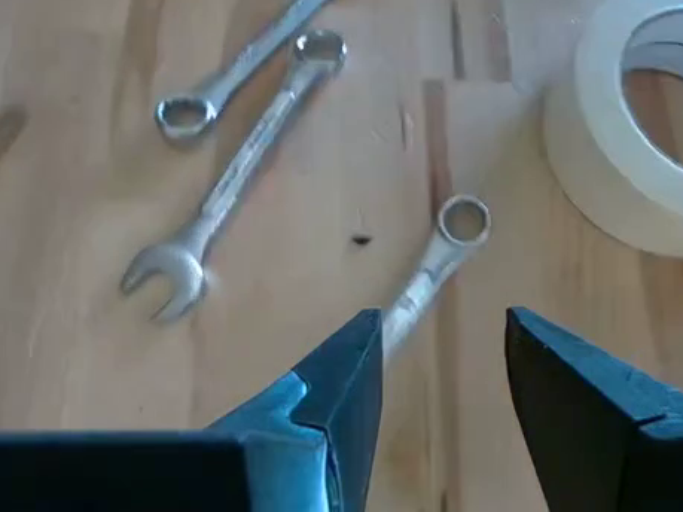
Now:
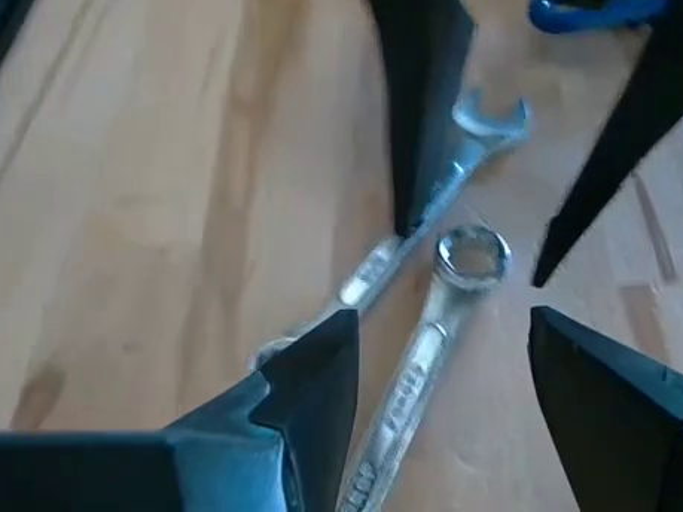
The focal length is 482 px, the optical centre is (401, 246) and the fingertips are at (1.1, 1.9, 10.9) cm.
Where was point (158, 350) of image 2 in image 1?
[94, 103]
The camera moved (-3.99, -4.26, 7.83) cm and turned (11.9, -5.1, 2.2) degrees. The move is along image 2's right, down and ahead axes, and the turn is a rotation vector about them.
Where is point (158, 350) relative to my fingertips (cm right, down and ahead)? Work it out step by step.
Same point in image 1: (94, 103)
Lens distortion: small
With the camera's turn undone = (94, 103) rotated by (-11.9, 5.1, -2.2) degrees = (158, 221)
Shift in y = 221 − 350 = -129 px
Pixels from centre = 221 − 246 = -25 px
Depth = (focal length × move down − pixels from centre × move ahead) / shift = (482 × (-4.26) − (-25) × 7.83) / (-129) = (-2053.32 − (-195.75)) / (-129) = -1857.57 / (-129) = 14.4 cm
Right of the camera = (x − centre x) × depth / focal length = (158 − 401) × 14.4 / 482 = -7.3 cm
Down from the camera = (y − centre y) × depth / focal length = (350 − 246) × 14.4 / 482 = 3.1 cm
From the fingertips = (right, down, depth) − fingertips = (-7.3, 3.1, 14.4) − (1.1, 1.9, 10.9) = (-8.4, 1.2, 3.5) cm
Between the fingers? no
